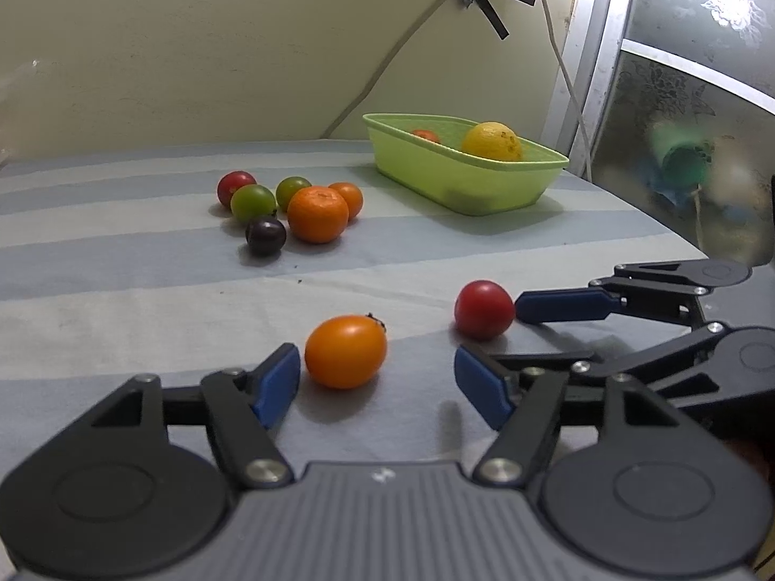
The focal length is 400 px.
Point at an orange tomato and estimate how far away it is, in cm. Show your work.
Location: (345, 350)
Endpoints: (304, 352), (386, 352)
Span in pixels = 386 - 304 = 82 px
True span ≈ 3.3 cm
Depth = focal length * true span / span in pixels = 400 * 3.3 / 82 = 16.1 cm
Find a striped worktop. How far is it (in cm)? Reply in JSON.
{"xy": [107, 299], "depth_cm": 17.5}
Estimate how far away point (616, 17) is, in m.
0.539
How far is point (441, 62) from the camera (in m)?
0.539
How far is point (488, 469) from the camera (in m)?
0.058
